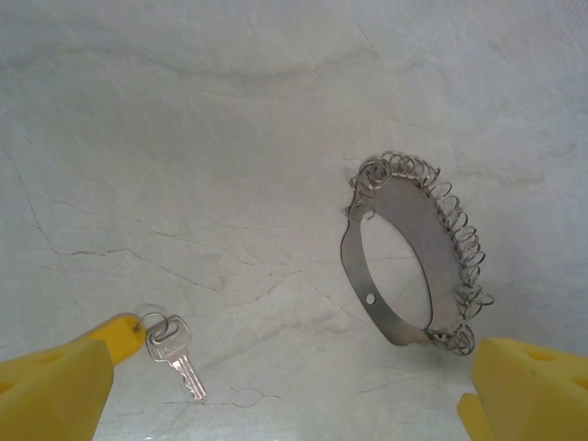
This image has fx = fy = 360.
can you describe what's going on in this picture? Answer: a pale, marble-look surface with thin brownish veins is seen from above, with a few things lying on it. there's a silver key on a ring with a yellow tag at the lower left, and a curved metal piece edged with wire coils on the right. yellow gripper fingers poke in at the bottom corners.
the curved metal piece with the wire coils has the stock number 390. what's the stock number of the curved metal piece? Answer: 390
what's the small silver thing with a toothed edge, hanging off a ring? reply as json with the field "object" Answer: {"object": "key"}
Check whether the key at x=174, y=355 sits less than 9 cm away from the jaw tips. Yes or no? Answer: no
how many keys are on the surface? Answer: just one
